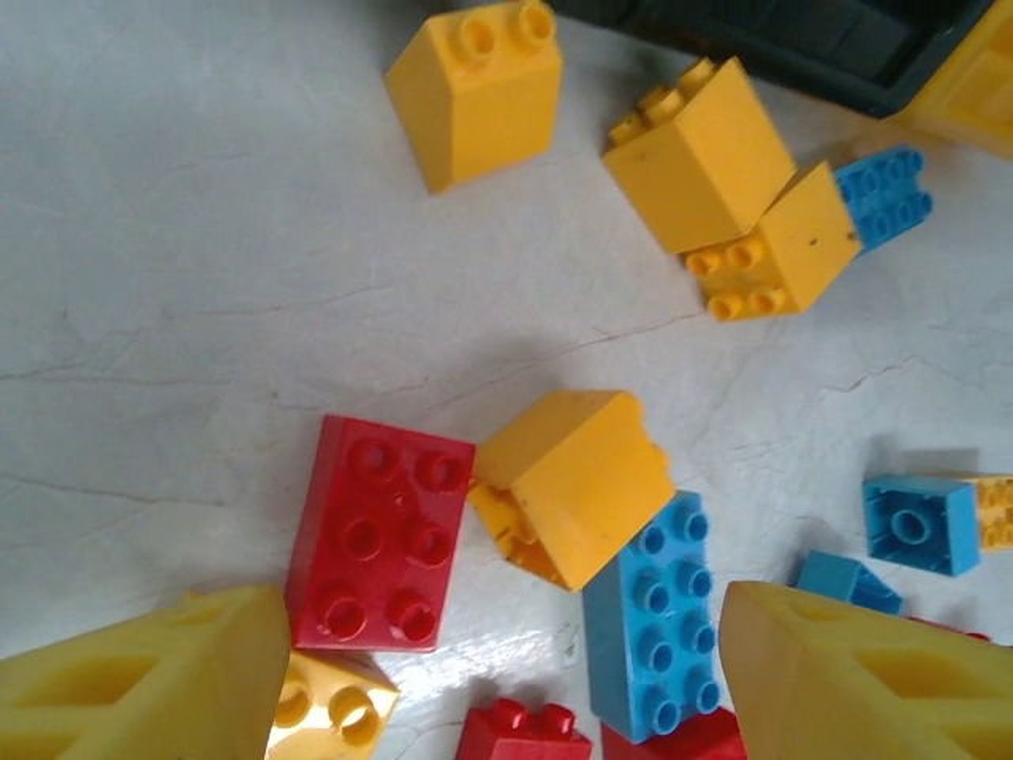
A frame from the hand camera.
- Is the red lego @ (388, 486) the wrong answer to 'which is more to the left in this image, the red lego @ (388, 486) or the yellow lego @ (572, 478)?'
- no
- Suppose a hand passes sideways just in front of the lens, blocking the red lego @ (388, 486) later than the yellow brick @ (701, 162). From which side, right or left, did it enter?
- right
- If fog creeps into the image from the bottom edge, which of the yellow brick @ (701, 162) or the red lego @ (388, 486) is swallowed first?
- the red lego
